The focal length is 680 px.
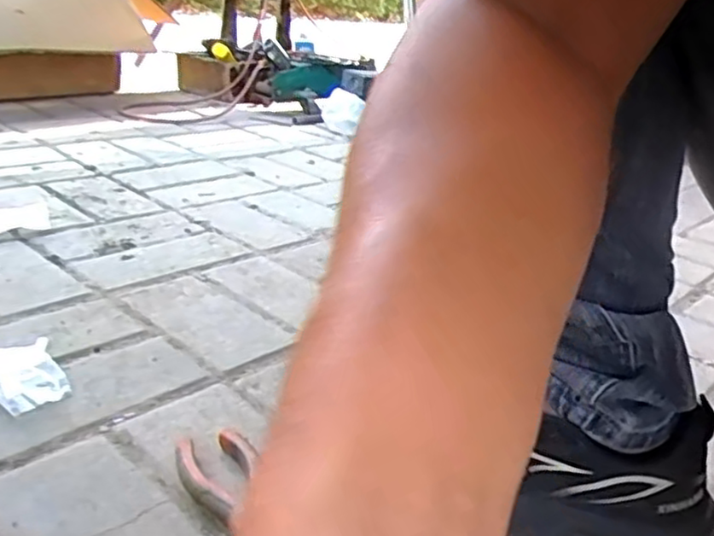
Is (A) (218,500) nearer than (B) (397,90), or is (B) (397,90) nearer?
(B) (397,90)

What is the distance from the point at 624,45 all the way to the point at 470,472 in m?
0.174

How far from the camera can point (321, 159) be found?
4.351 feet

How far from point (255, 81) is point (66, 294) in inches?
44.52

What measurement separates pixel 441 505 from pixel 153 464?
392 millimetres

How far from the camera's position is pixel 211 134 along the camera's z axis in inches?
57.47

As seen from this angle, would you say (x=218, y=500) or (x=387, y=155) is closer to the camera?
(x=387, y=155)

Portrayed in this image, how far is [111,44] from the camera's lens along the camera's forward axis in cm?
163.2

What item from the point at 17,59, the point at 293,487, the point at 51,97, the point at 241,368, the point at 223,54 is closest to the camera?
the point at 293,487

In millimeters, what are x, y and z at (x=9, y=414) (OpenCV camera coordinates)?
(-257, 109, 521)

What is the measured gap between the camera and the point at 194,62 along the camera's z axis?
1.890 metres

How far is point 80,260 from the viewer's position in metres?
0.794

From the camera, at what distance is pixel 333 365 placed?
149 mm

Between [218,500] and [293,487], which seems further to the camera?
[218,500]

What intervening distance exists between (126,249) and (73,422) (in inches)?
13.78

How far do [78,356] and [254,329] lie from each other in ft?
0.517

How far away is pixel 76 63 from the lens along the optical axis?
5.218 ft

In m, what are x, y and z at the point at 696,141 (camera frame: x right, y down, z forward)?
(0.187, -0.070, 0.364)

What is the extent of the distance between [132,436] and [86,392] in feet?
0.232

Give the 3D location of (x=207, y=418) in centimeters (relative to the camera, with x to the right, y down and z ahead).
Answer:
(-11.5, 11.6, 53.2)

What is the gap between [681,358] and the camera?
0.360m

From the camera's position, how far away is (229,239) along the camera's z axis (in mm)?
890

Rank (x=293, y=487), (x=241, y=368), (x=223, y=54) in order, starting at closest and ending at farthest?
(x=293, y=487) → (x=241, y=368) → (x=223, y=54)
